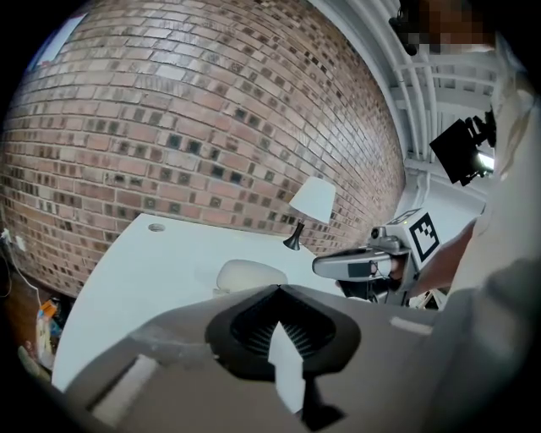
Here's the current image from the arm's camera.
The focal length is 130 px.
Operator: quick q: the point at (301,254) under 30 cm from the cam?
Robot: No
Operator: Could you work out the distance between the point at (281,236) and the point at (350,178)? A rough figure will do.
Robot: About 68 cm, straight-line.
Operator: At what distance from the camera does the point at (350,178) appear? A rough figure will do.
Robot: Approximately 85 cm.
